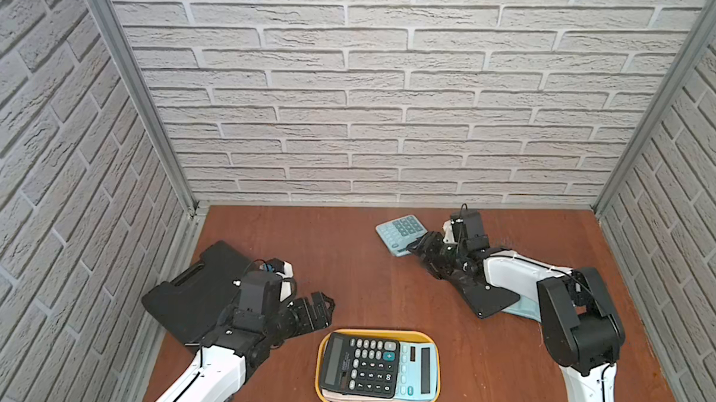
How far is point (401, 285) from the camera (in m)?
1.064
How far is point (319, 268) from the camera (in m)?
1.095
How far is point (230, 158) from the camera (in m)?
1.152
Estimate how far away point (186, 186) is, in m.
1.199
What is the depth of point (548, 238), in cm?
116.4
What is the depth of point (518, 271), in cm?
70.7
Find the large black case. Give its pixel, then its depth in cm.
(186, 303), 96.5 cm
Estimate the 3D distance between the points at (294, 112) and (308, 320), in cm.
54.4
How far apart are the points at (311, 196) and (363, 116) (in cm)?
30.9
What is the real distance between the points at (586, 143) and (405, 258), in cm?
55.6
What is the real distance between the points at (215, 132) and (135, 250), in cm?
34.8
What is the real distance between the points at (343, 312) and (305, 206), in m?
0.371
